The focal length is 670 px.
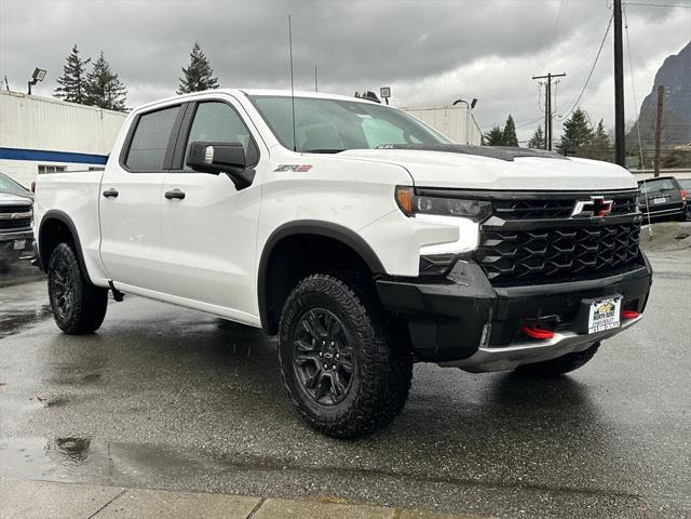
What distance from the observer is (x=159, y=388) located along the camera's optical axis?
4.44m

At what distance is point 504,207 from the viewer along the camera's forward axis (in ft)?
9.88

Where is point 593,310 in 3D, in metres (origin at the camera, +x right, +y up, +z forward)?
(1.20, -0.25, 3.22)

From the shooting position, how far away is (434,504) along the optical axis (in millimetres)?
2787

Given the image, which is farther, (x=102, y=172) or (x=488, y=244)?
(x=102, y=172)

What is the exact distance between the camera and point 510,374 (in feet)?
15.6

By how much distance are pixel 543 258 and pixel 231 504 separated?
69.6 inches

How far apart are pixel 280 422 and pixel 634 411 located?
2.09m

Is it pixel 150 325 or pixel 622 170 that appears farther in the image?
pixel 150 325

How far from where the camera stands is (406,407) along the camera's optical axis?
4.06 m

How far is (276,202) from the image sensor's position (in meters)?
3.67

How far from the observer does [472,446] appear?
3457 millimetres

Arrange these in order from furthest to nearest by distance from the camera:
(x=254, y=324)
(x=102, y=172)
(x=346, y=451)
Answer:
1. (x=102, y=172)
2. (x=254, y=324)
3. (x=346, y=451)

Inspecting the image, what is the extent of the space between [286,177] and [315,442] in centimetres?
141

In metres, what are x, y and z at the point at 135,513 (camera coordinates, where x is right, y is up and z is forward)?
(-0.85, -1.02, 2.69)

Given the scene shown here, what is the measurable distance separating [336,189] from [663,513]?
202 cm

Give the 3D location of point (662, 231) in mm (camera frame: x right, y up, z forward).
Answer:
(8112, 705, 17062)

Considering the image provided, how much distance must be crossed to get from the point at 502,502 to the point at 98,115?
28069mm

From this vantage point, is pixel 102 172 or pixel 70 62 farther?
pixel 70 62

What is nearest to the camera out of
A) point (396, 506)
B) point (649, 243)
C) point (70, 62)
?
point (396, 506)

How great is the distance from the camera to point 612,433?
11.8 ft

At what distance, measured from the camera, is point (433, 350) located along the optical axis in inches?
121

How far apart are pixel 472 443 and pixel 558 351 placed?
2.19 feet
